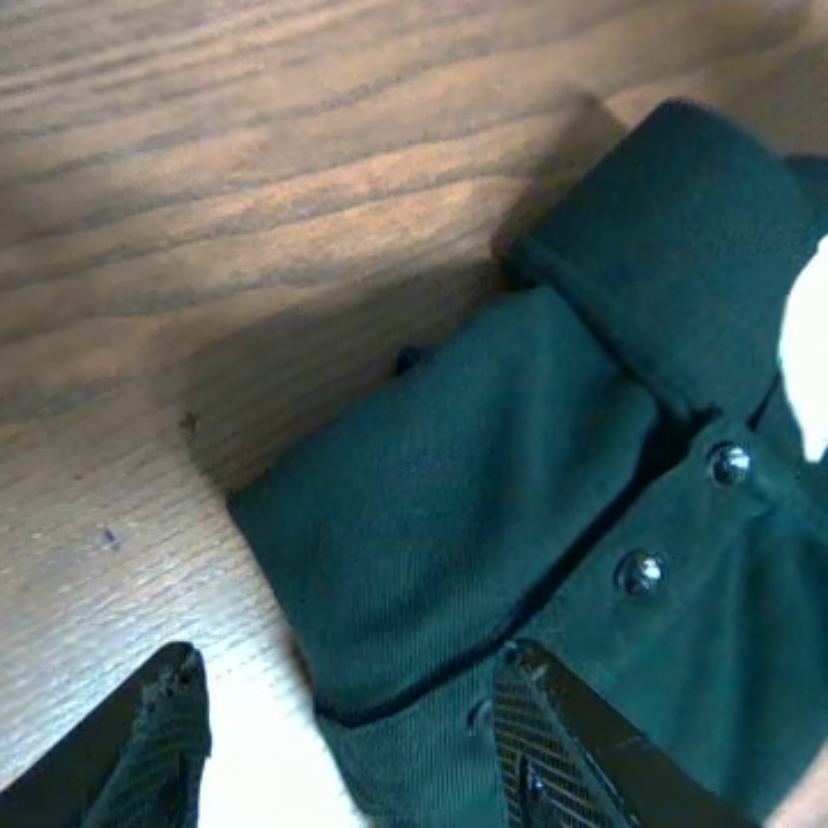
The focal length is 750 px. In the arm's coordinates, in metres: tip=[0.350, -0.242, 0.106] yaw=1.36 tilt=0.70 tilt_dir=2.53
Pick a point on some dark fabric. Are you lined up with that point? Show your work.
Dark fabric: pixel (447, 518)
Going straight down, the gripper lands at: (217, 609)
Gap right in the picture ≈ 0.047 m
Gap up in the picture ≈ 0.023 m
Picture right, in the arm's axes = (cos(yaw), sin(yaw)) = (cos(1.36), sin(1.36)) = (0.209, 0.978)
Picture up, in the arm's axes = (-sin(yaw), cos(yaw)) = (-0.978, 0.209)
Move = gap right × picture right + gap up × picture up = 0.047 × (0.209, 0.978) + 0.023 × (-0.978, 0.209) = (-0.013, 0.051) m
Target = tip + move = (0.350, -0.242) + (-0.013, 0.051) = (0.337, -0.191) m
Length of the move = √((-0.013)² + 0.051²) = 0.053 m
Lined up (within 0.02 m)? 0.053 ≥ 0.02, so no
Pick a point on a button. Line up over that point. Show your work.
Button: pixel (640, 566)
Going straight down, the gripper lands at: (217, 609)
Gap right in the picture ≈ 0.090 m
Gap up in the picture ≈ 0.013 m
Picture right, in the arm's axes = (cos(yaw), sin(yaw)) = (cos(1.36), sin(1.36)) = (0.209, 0.978)
Picture up, in the arm's axes = (-sin(yaw), cos(yaw)) = (-0.978, 0.209)
Move = gap right × picture right + gap up × picture up = 0.090 × (0.209, 0.978) + 0.013 × (-0.978, 0.209) = (0.006, 0.091) m
Target = tip + move = (0.350, -0.242) + (0.006, 0.091) = (0.356, -0.151) m
Length of the move = √(0.006² + 0.091²) = 0.091 m
Already lined up (within 0.02 m)? 0.091 ≥ 0.02, so no
